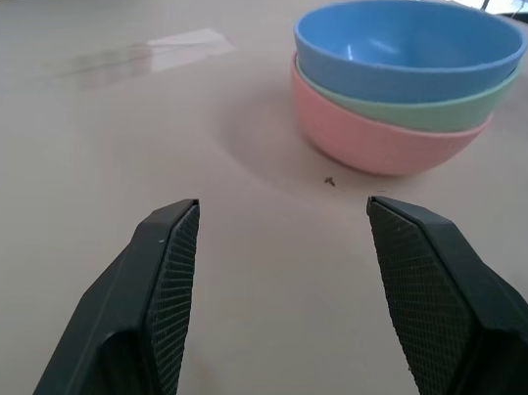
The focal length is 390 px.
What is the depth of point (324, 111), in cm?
22.9
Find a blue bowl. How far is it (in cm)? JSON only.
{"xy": [385, 51], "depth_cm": 30.2}
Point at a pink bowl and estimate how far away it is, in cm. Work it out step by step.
Pixel: (374, 147)
Endpoints: (296, 106), (458, 152)
Apparent span = √((458 − 296)² + (152 − 106)²) = 168 px
True span ≈ 10.1 cm
Distance = focal length × true span ÷ apparent span = 390 × 10.1 ÷ 168 = 23.4 cm
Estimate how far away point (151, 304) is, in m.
0.06
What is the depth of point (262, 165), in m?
0.26
